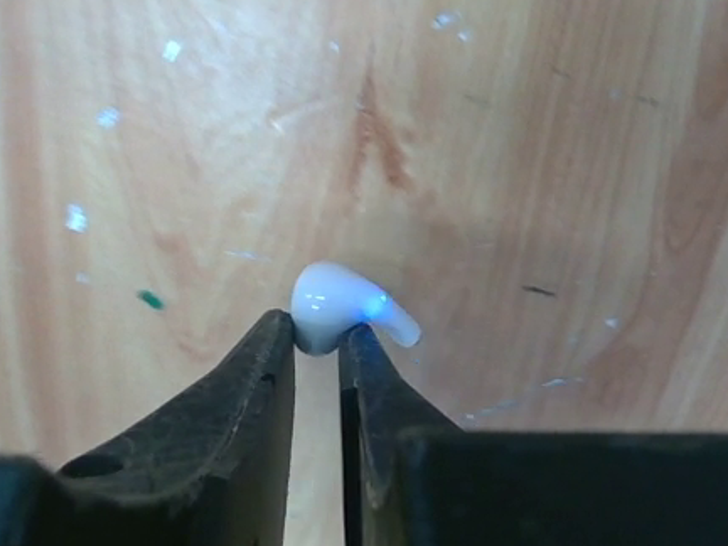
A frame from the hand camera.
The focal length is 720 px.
depth of point (481,275)
Answer: 15.5 cm
depth of point (169,64)
Answer: 14.1 cm
depth of point (177,22)
Answer: 13.7 cm
depth of point (442,96)
Answer: 13.8 cm
depth of point (676,228)
Answer: 14.4 cm
depth of point (415,354)
Answer: 16.7 cm
Is point (619,417) at less than 26 cm from the camera? Yes or no?
Answer: yes
Measure point (415,354) to point (169,64), straight line.
Answer: 8.2 cm
